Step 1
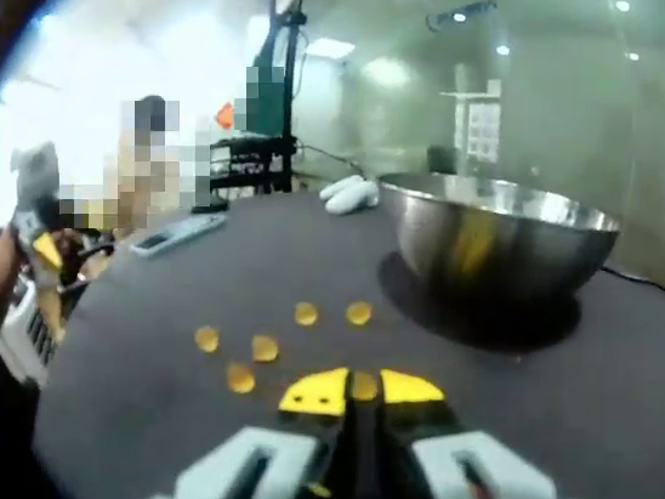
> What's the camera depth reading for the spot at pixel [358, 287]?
0.214 meters
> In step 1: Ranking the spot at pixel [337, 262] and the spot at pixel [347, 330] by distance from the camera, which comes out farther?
the spot at pixel [337, 262]
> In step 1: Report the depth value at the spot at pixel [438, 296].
0.194 meters
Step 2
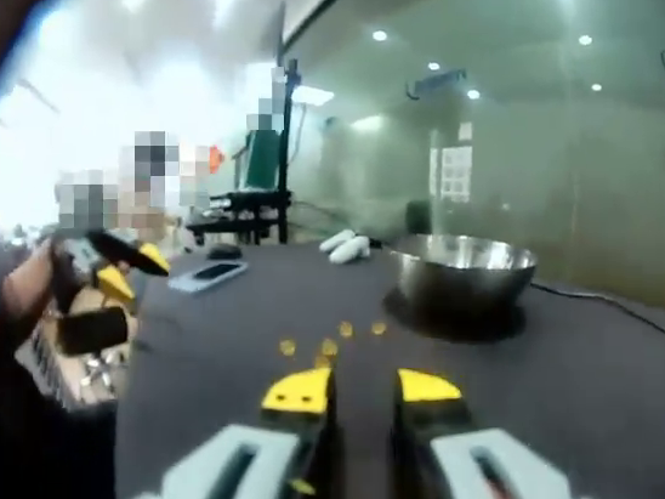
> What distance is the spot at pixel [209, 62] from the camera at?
2.149 meters
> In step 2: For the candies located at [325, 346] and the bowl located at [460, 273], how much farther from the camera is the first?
0.034 meters
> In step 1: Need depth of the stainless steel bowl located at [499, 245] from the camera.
0.101 meters
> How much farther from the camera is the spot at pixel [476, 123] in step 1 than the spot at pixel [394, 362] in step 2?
0.257 meters
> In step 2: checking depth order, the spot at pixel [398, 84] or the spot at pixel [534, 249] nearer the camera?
the spot at pixel [534, 249]
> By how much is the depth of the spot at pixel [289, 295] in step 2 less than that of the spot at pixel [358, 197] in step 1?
0.076 meters
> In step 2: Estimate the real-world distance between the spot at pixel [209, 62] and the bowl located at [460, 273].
3.360 meters
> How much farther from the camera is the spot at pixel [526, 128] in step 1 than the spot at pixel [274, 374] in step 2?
0.158 meters
